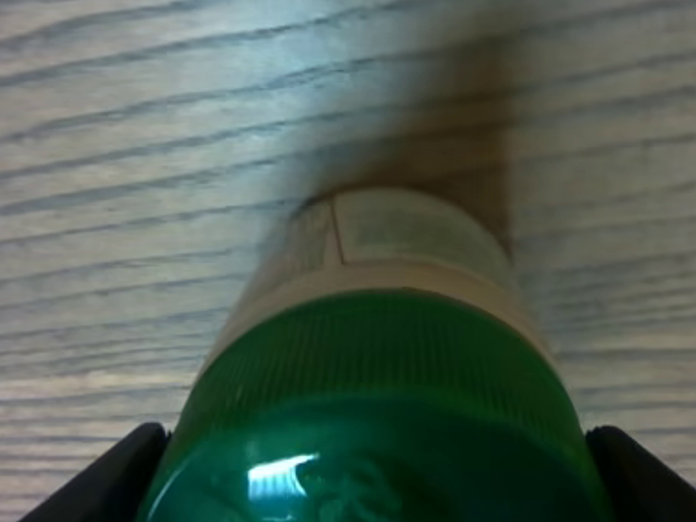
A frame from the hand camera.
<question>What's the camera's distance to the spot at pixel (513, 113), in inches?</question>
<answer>Approximately 5.3 inches.</answer>
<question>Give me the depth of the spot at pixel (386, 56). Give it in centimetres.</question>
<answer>Approximately 13.2 centimetres.</answer>
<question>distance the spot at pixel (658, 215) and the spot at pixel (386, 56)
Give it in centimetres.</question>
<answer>Approximately 7.7 centimetres.</answer>
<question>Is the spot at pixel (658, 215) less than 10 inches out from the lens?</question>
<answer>Yes.</answer>
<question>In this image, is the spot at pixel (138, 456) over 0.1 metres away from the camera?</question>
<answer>No.</answer>
